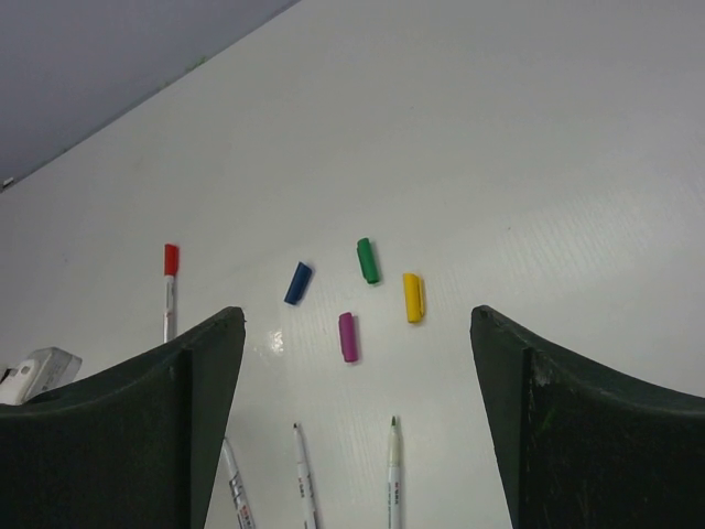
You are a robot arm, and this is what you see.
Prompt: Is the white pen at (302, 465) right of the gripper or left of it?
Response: left

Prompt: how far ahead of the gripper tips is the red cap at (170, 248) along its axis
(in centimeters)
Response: 26.0 cm

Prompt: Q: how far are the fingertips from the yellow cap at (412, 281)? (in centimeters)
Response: 21.7 cm

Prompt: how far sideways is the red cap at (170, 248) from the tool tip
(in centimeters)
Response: 22.4 cm to the left

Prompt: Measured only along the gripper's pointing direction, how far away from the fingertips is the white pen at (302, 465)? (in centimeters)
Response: 1.7 cm

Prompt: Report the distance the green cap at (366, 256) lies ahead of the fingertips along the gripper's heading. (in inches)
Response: 6.8 in

